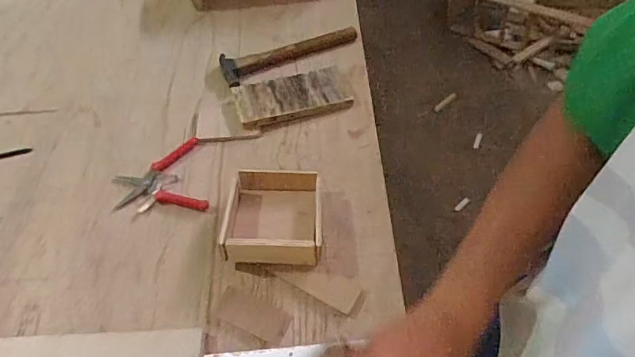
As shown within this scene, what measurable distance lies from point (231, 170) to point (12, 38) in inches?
29.09

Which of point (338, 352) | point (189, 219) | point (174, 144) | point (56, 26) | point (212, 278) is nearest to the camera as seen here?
point (338, 352)

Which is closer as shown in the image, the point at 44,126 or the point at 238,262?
the point at 238,262

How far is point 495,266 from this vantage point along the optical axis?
410 millimetres

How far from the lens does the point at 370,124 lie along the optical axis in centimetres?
86.8

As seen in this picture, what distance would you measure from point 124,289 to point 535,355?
590mm

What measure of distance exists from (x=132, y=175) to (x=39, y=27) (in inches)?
23.99

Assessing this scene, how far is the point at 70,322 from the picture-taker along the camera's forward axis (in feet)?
2.261

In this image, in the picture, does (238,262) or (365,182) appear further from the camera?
(365,182)

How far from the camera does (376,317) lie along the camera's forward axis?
26.38 inches

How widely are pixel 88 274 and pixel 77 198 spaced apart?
0.562ft

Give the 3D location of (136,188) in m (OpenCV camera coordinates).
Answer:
(-0.319, 0.018, 0.825)

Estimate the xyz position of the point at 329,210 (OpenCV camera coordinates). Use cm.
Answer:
(2.0, 5.2, 77.6)

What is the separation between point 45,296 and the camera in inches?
28.65

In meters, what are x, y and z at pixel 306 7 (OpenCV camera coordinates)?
(-0.027, -0.406, 1.102)

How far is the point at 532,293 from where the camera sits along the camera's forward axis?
0.404 metres

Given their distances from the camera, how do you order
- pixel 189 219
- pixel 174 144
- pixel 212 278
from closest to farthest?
pixel 212 278
pixel 189 219
pixel 174 144

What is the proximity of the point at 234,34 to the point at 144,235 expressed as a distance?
22.45 inches

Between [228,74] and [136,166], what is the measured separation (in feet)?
0.889

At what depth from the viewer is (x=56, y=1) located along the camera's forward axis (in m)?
1.212

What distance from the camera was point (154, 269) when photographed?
741 millimetres

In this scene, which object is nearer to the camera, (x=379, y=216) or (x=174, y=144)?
(x=379, y=216)

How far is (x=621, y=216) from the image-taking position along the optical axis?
28.9cm
